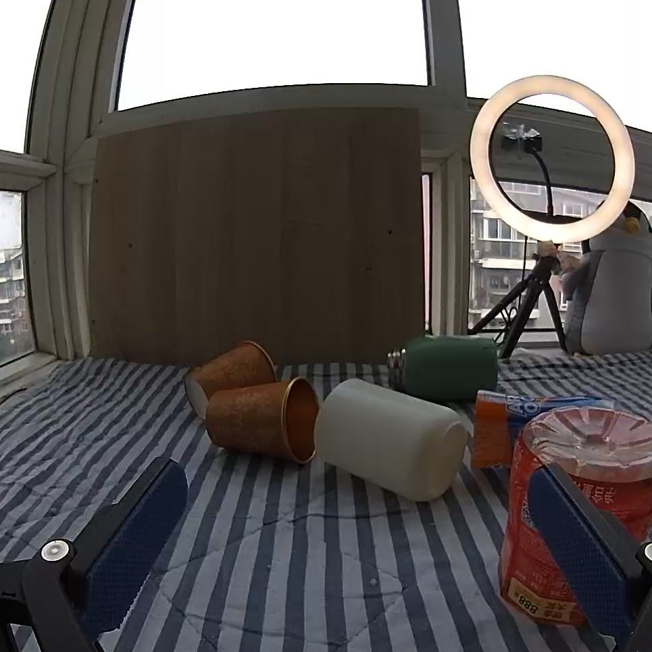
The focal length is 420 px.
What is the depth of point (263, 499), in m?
0.289
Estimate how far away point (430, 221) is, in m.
0.702
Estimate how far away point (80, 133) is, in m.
0.582
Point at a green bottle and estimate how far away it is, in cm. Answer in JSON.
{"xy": [432, 367], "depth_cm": 46.1}
